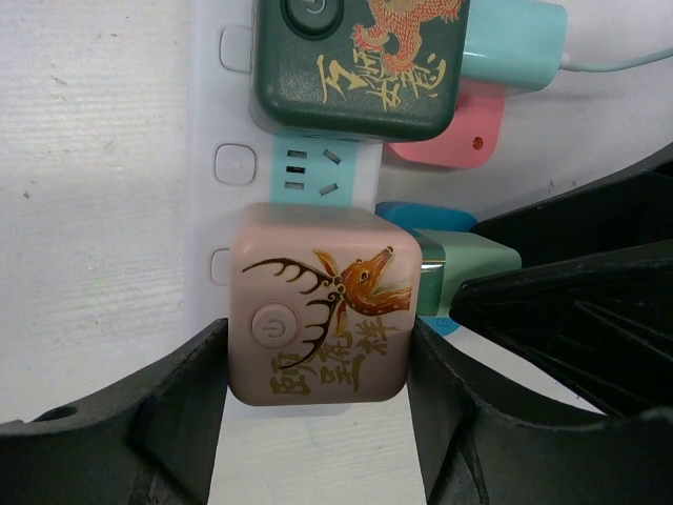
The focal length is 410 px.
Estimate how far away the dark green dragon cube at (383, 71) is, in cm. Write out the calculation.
Real size ~ 5.6 cm
Edge pixels: (250, 71), (460, 71)
Size in the image = 460 - 250 = 210 px
Depth = focal length * real size / size in the image = 410 * 5.6 / 210 = 10.9 cm
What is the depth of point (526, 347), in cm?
12.8
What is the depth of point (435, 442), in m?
0.103
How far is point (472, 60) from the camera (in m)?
0.130
